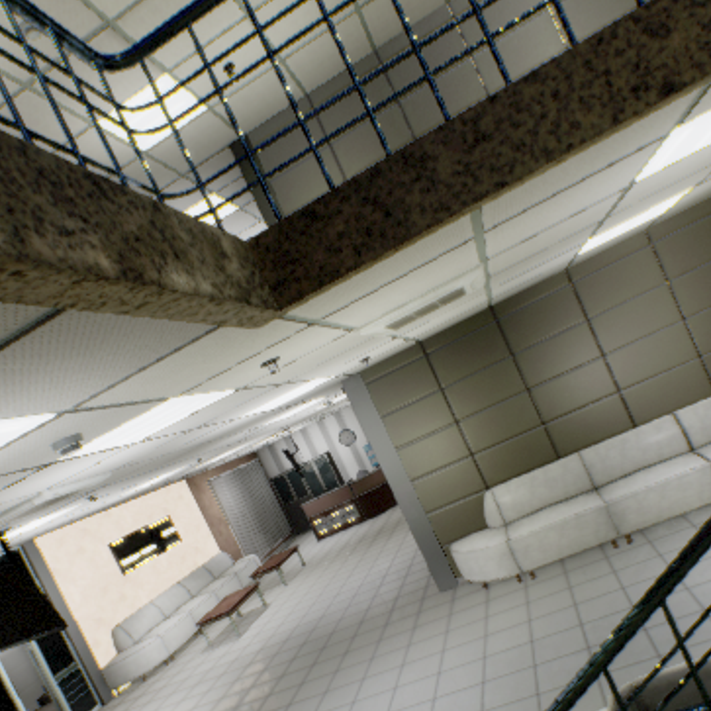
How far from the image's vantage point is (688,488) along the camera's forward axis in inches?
274

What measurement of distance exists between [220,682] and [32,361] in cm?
847

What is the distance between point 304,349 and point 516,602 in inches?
173

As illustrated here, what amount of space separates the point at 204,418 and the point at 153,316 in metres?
3.82

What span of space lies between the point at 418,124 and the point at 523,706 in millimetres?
6905

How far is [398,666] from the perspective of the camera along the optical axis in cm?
653

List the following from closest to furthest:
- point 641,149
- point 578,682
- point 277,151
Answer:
1. point 578,682
2. point 641,149
3. point 277,151

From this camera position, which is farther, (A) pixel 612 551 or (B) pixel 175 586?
(B) pixel 175 586

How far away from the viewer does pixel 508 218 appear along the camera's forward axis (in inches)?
133

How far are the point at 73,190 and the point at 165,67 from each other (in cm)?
626

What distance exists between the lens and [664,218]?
772 centimetres

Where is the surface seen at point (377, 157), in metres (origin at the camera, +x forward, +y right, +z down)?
(8.68, 0.28, -2.46)

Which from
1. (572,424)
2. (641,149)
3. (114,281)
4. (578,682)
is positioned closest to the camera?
(114,281)

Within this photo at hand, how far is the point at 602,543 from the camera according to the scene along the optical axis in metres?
7.53

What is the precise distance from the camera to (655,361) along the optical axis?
7.88m

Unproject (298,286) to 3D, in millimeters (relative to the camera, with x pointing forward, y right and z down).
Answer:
(2524, -219, -245)

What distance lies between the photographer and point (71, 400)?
8.91 feet

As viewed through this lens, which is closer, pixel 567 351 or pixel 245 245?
pixel 245 245

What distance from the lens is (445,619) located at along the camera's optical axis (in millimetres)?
7308

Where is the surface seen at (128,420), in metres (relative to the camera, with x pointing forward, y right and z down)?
(3.83, -1.39, 0.42)

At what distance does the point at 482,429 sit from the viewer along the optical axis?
8330mm

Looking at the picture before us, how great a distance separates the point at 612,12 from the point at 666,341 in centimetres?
386

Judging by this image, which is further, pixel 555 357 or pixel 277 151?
pixel 277 151
